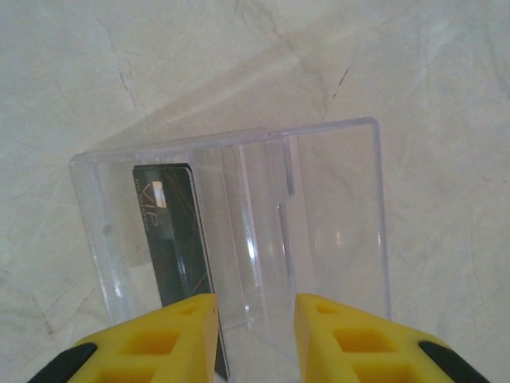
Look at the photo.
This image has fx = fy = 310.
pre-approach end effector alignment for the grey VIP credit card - Left by 0.026 m / up by 0.012 m.
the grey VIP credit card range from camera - 0.107 m.
